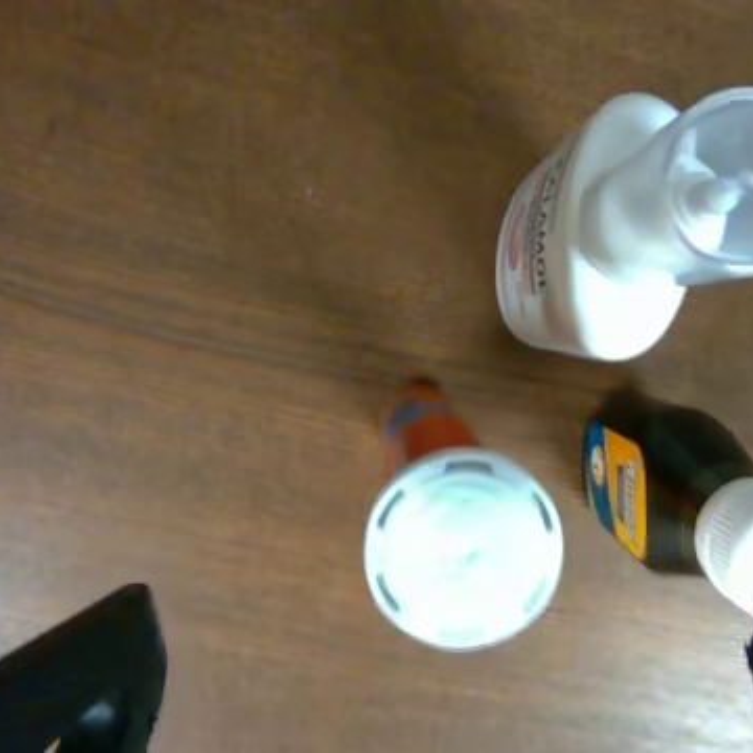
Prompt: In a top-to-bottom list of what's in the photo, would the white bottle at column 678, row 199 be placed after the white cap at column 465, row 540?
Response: no

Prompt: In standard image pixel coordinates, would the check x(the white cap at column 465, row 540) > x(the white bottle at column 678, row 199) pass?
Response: no

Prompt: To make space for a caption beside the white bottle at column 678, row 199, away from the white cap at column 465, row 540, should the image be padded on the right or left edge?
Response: right

